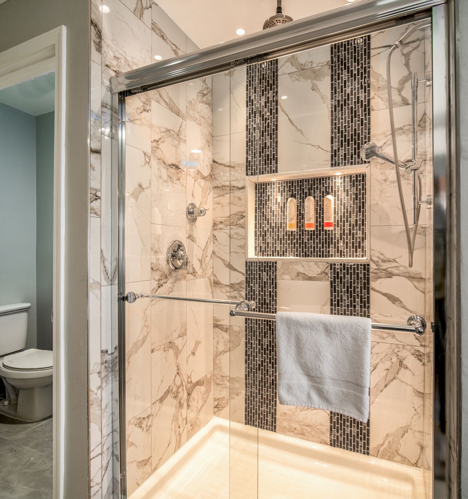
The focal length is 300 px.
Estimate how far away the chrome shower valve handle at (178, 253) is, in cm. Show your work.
Edge pixels: (176, 240), (176, 269)
True span ≈ 13.6 cm
Span in pixels = 269 − 240 = 29 px
Distance = focal length × true span ÷ span in pixels = 300 × 13.6 ÷ 29 = 140.7 cm
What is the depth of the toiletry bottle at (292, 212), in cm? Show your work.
Edge pixels: (291, 197), (291, 230)
True span ≈ 11.8 cm
Span in pixels = 230 − 197 = 33 px
Distance = focal length × true span ÷ span in pixels = 300 × 11.8 ÷ 33 = 107.3 cm
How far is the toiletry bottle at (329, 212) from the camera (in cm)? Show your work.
Edge pixels: (328, 194), (328, 229)
True span ≈ 12.1 cm
Span in pixels = 229 − 194 = 35 px
Distance = focal length × true span ÷ span in pixels = 300 × 12.1 ÷ 35 = 103.7 cm
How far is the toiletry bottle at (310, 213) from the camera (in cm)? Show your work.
Edge pixels: (310, 196), (309, 230)
True span ≈ 12.0 cm
Span in pixels = √((310 − 309)² + (230 − 196)²) = 34 px
Distance = focal length × true span ÷ span in pixels = 300 × 12.0 ÷ 34 = 105.9 cm
